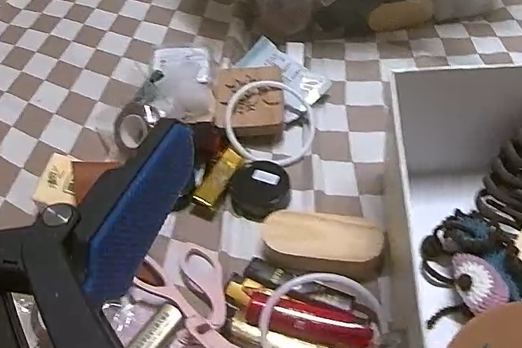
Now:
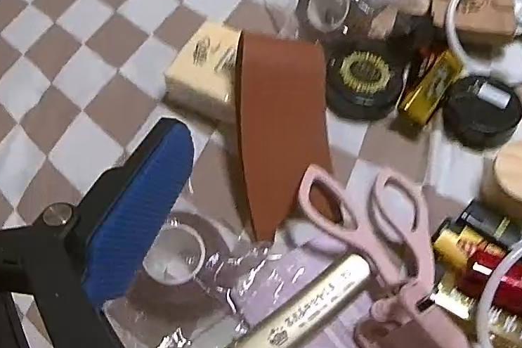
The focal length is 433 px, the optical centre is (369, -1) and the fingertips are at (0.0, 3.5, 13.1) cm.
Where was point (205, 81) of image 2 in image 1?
[58, 198]
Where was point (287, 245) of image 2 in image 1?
[130, 302]
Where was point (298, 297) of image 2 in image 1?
[138, 335]
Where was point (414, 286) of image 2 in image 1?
[210, 322]
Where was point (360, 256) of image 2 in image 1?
[173, 305]
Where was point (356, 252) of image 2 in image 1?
[170, 303]
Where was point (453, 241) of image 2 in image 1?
[239, 288]
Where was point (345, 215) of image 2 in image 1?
[164, 279]
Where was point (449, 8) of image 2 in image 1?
[227, 113]
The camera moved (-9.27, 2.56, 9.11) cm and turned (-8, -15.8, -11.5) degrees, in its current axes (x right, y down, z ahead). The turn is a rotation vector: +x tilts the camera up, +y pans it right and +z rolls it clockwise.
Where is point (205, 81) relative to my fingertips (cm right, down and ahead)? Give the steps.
Same point in image 1: (58, 198)
Lens distortion: too large to triangulate
Depth by eye: about 22.3 cm
Right of the camera: about -9.0 cm
Down from the camera: about 4.5 cm
Offset = (right, down, depth) - fingertips = (-9.0, 4.5, 22.3) - (0.0, 3.5, 13.1) = (-9.0, 1.0, 9.2) cm
If I closed now, would that point be between the fingertips? no
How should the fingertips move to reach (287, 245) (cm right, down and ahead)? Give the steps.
Same point in image 1: (130, 302)
Lens distortion: too large to triangulate
Depth by eye: about 18.1 cm
Right of the camera: about -3.9 cm
Down from the camera: about 11.8 cm
Offset = (right, down, depth) - fingertips = (-3.9, 11.8, 18.1) - (0.0, 3.5, 13.1) = (-3.9, 8.3, 5.0) cm
If I closed now, would that point be between the fingertips? no
